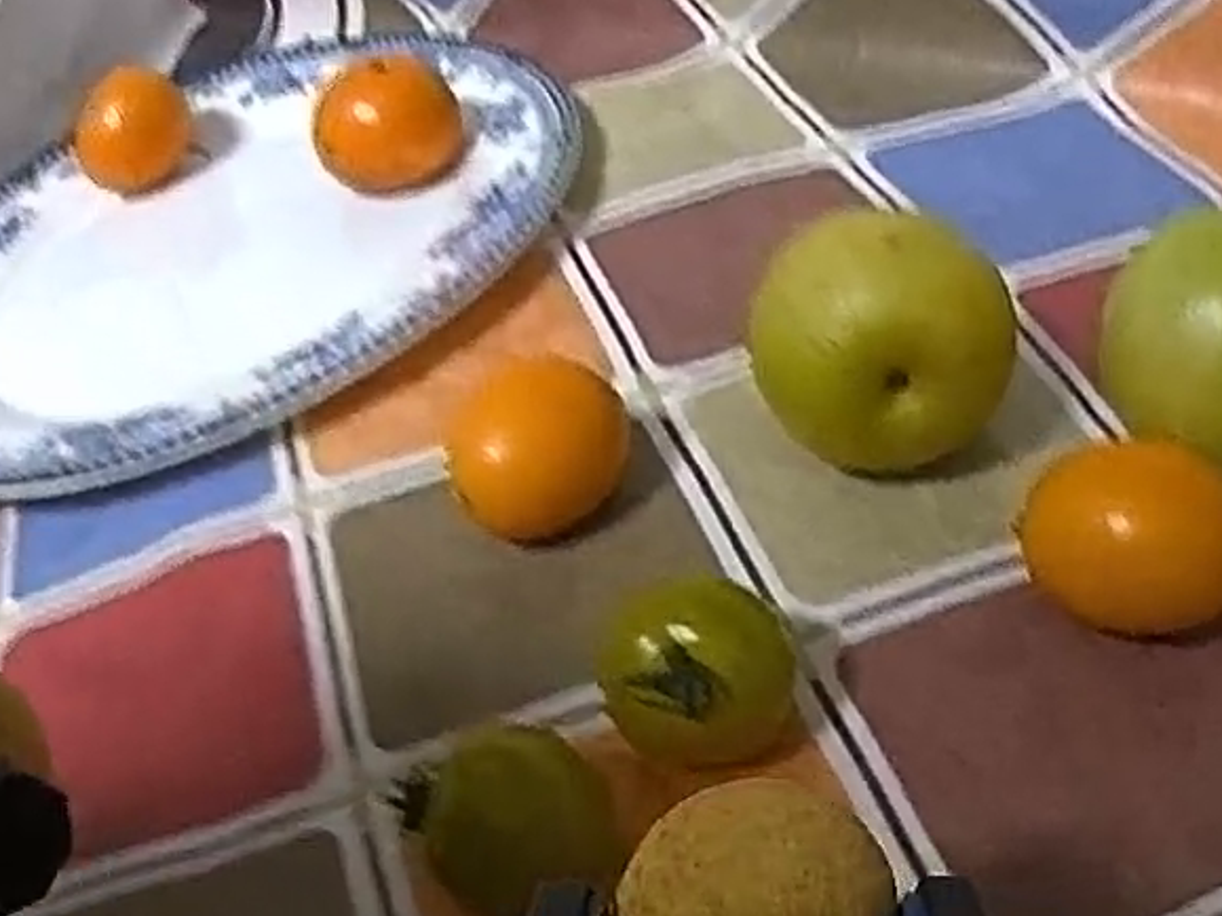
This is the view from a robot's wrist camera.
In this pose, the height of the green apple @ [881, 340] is 1.7 inches.
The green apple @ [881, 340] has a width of 1.9 inches.
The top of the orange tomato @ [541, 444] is 1.1 inches above the counter.
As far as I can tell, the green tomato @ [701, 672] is 7.4 inches from the camera.
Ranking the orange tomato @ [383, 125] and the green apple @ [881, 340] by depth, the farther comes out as the orange tomato.
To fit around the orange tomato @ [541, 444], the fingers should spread 1.4 inches.
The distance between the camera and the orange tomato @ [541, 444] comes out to 9.0 inches.
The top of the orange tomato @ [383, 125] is 1.3 inches above the counter.
